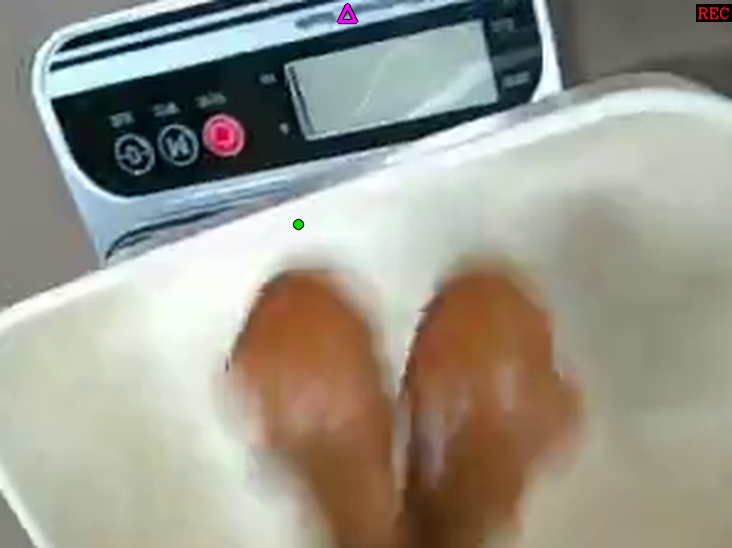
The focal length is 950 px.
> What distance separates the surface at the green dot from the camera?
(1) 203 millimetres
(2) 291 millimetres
(1)
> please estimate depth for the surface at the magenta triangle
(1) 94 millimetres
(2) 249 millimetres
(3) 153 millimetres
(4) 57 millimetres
(2)
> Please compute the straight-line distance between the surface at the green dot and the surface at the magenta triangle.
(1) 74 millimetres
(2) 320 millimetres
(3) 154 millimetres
(1)
